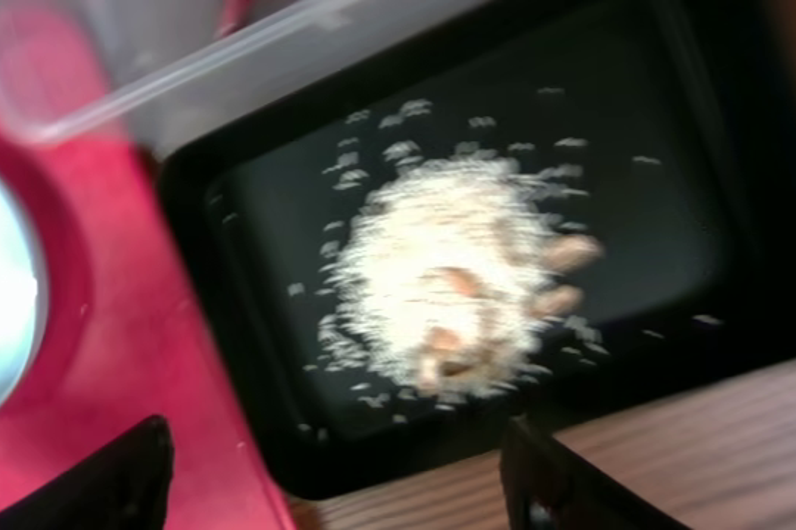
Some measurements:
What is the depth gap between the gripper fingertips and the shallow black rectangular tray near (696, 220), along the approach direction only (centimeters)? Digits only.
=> 14.5
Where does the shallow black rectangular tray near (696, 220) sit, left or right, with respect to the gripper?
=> right
